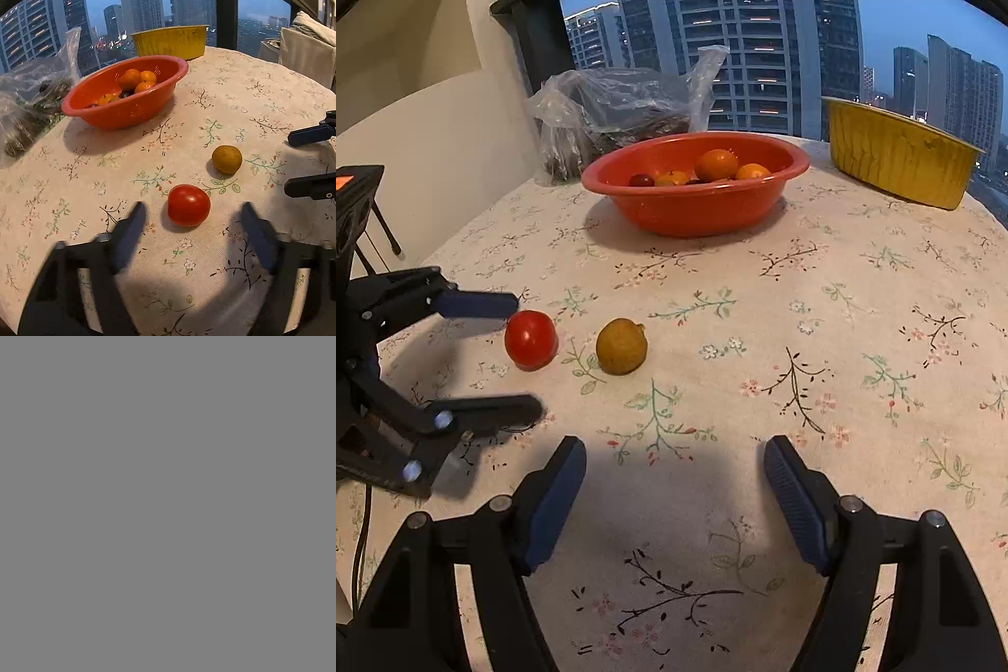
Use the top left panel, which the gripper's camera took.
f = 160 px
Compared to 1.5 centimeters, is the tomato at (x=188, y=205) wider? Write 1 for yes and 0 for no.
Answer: 1
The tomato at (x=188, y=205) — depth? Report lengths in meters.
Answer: 0.107 meters
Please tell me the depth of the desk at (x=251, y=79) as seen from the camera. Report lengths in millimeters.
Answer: 289 millimeters
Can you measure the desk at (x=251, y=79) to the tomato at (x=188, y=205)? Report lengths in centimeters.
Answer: 29.7 centimeters
